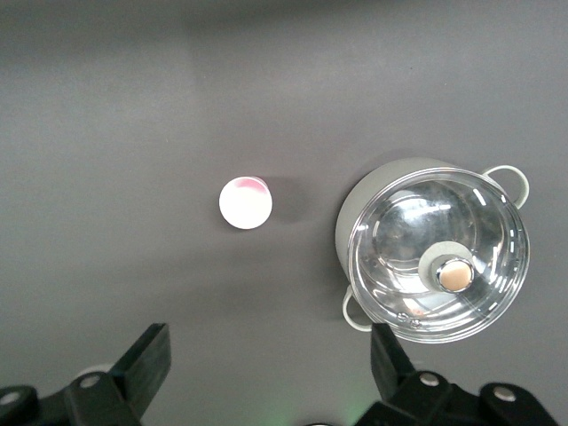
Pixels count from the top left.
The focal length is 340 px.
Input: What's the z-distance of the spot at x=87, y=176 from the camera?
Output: 22.5 inches
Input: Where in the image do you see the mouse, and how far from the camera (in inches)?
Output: Not in frame
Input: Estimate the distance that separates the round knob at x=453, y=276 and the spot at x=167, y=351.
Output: 14.2 inches
